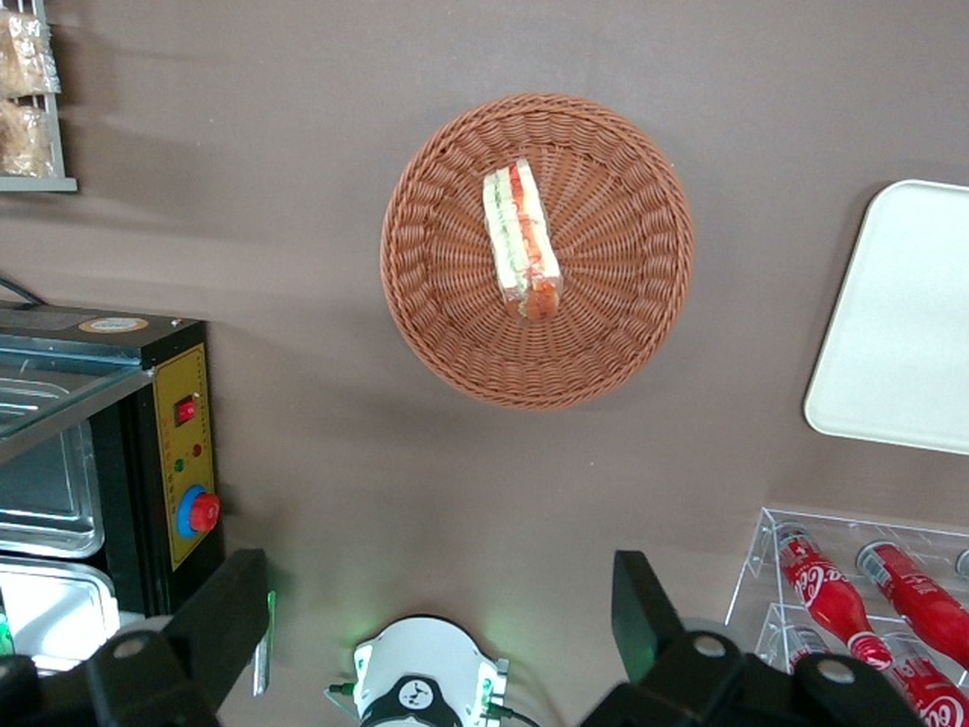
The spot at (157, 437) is 11.4 cm above the tabletop.
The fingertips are 47.7 cm off the tabletop.
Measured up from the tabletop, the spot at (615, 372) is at 5.1 cm.
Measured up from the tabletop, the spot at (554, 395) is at 5.2 cm.
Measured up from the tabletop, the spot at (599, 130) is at 4.4 cm.
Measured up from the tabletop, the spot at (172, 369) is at 7.8 cm.
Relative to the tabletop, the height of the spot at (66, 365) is 12.4 cm.
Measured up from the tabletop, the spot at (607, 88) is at 0.0 cm.
